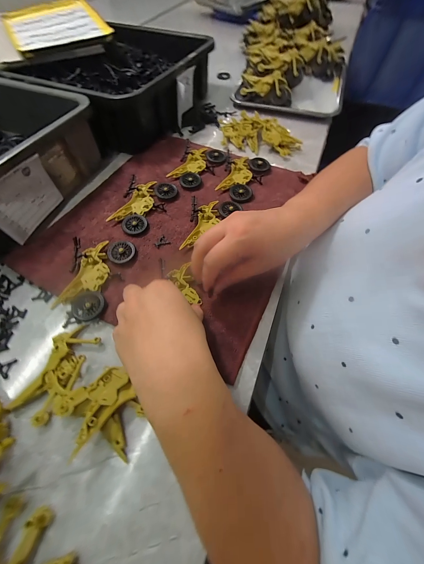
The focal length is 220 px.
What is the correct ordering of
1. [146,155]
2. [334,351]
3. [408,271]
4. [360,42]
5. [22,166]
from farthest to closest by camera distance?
[360,42] → [146,155] → [22,166] → [334,351] → [408,271]

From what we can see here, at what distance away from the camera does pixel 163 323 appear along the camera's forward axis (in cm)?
15.9

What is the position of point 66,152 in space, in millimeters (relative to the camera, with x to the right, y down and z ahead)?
(-228, -203, 346)

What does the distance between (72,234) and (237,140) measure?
14.51 inches

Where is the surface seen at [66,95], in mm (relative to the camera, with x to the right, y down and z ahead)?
(-239, -307, 364)

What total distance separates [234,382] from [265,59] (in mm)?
711

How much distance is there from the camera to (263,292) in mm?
274

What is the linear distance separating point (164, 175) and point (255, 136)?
0.21 m

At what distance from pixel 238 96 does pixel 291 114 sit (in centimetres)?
13.6

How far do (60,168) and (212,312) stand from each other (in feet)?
1.09

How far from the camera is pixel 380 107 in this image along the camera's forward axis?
30.17 inches

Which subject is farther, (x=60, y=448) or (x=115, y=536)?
(x=60, y=448)

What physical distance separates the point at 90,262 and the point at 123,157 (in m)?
0.26

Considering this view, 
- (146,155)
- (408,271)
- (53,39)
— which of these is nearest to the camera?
(408,271)

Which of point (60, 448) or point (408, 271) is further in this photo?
point (60, 448)

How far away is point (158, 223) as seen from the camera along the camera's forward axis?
34.5 cm

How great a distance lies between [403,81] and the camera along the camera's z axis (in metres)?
0.70

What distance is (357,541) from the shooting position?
13.6cm

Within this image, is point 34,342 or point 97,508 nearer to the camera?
point 97,508

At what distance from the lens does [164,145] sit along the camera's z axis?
451 mm

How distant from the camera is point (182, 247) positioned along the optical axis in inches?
12.13

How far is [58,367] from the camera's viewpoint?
0.23 m

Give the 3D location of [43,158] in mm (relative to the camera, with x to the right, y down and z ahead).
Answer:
(-243, -178, 318)
